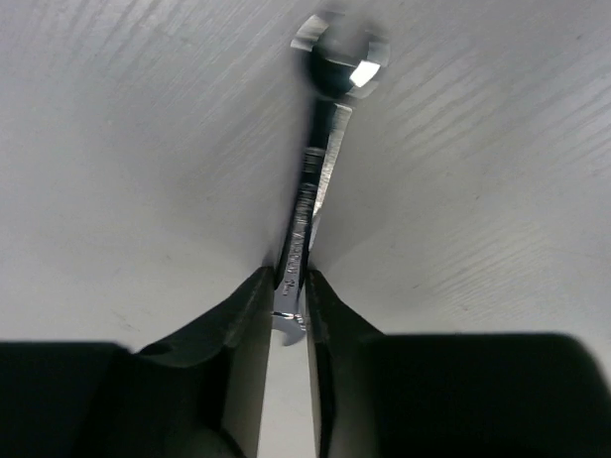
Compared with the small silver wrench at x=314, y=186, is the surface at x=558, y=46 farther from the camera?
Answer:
No
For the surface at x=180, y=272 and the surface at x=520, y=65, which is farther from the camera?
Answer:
The surface at x=180, y=272
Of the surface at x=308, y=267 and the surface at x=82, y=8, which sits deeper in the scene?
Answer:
The surface at x=308, y=267
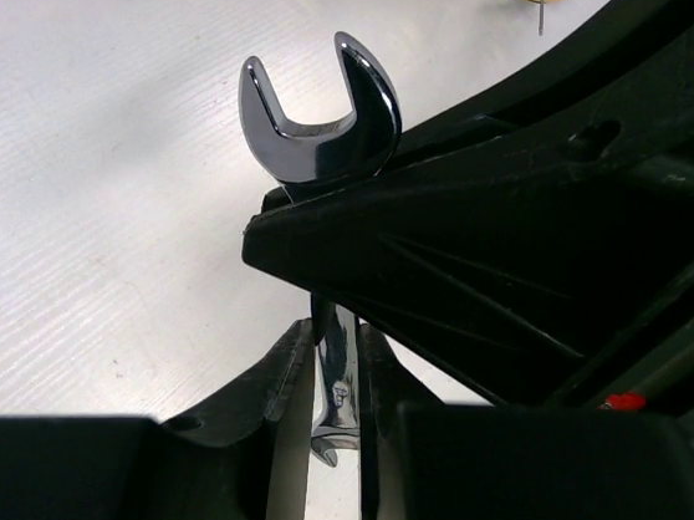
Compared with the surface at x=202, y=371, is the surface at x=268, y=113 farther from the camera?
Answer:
No
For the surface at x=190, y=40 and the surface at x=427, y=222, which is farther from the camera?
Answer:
The surface at x=190, y=40
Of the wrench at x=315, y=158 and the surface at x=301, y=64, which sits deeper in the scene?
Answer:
The surface at x=301, y=64
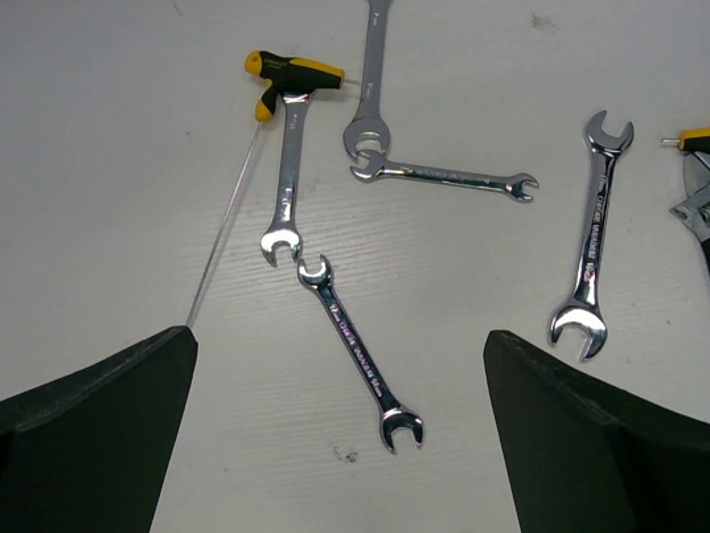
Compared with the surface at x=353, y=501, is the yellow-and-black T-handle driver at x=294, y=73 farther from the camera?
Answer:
Yes
